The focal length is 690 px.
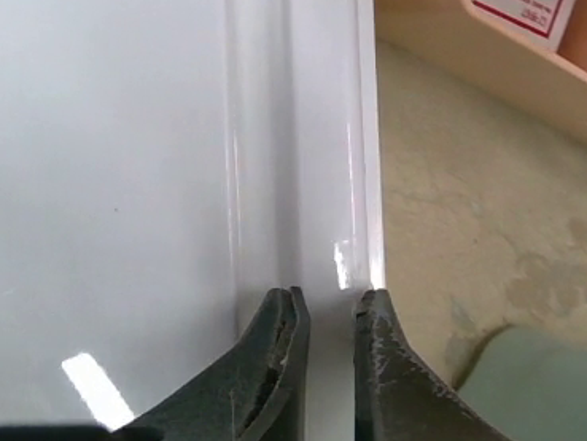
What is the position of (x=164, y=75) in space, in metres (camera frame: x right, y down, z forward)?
(-0.033, -0.037, 0.180)

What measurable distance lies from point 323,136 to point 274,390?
7.4 centimetres

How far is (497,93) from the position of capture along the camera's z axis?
9.41 inches

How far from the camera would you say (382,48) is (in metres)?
0.237

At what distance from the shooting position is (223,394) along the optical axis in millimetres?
90

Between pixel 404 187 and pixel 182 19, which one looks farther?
pixel 404 187

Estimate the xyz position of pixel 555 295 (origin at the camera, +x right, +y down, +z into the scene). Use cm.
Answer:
(11.2, 3.2, 28.2)

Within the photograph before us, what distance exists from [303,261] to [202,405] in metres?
0.068

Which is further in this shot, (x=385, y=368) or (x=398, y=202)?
(x=398, y=202)

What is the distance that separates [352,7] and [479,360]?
0.174 m

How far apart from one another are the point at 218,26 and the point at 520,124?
135 millimetres

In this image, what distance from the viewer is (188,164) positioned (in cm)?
18.1

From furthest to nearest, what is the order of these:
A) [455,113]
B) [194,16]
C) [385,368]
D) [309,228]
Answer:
[455,113], [194,16], [309,228], [385,368]

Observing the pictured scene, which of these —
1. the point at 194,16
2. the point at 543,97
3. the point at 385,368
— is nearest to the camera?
the point at 385,368

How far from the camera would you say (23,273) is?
7.23 inches

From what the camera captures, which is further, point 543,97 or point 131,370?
point 543,97

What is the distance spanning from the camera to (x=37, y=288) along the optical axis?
0.184 metres

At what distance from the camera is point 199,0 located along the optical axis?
17.8 centimetres

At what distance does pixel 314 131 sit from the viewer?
15.2 cm

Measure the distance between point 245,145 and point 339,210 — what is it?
0.038 metres

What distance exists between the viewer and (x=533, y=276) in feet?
0.910

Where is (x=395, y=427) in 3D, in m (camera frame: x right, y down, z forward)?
(0.011, 0.023, 0.076)

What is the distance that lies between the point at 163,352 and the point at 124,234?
32mm
